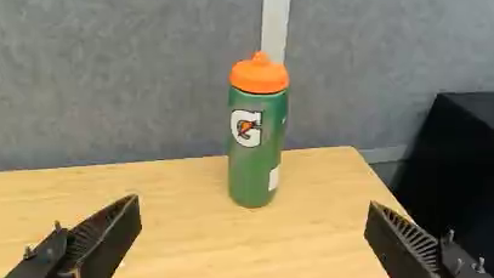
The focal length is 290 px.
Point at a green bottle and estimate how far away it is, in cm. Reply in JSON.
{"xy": [259, 79], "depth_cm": 33.1}
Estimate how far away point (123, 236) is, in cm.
15.9
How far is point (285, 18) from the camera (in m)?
0.456
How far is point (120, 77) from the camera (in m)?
0.456
